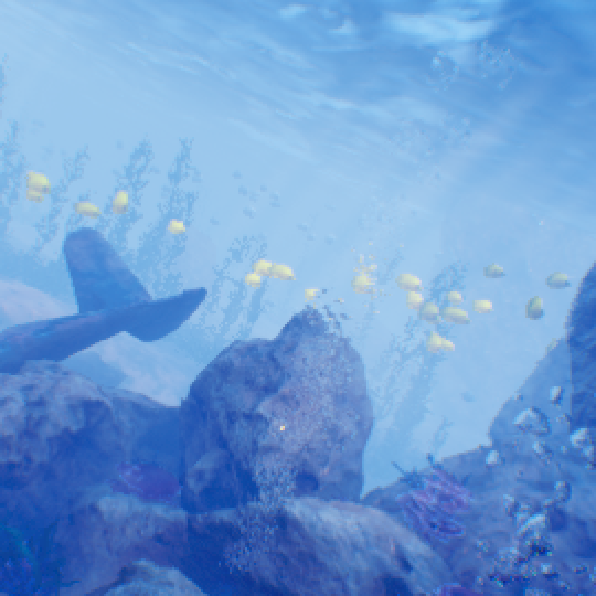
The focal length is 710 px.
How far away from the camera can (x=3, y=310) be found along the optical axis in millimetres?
21631

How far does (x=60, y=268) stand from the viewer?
29.3m

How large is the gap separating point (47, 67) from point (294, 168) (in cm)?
2766

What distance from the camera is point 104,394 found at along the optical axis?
11285mm

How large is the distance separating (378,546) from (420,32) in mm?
16336

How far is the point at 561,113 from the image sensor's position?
22.6m

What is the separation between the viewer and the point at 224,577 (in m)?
8.90

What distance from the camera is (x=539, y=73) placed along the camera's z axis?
65.9 feet

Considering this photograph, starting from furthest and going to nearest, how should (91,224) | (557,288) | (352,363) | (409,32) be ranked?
(91,224), (409,32), (557,288), (352,363)

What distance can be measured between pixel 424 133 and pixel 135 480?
85.6 feet

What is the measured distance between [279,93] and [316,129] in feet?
20.7

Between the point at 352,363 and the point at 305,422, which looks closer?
the point at 305,422

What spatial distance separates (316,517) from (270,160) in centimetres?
6588

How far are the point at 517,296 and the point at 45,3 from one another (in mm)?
30954

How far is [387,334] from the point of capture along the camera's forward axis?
146ft

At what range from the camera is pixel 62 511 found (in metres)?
9.67

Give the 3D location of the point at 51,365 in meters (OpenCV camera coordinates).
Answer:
(-4.11, 1.13, 11.33)

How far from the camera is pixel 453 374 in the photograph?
134 ft

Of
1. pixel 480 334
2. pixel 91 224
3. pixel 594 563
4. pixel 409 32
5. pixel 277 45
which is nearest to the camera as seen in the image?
pixel 594 563

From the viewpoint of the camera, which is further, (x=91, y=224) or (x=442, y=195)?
(x=91, y=224)

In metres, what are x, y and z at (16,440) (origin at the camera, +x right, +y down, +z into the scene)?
(-3.97, 2.01, 9.51)

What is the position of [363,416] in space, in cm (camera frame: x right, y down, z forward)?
(98, 190, 1133)

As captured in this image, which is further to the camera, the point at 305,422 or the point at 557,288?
the point at 557,288
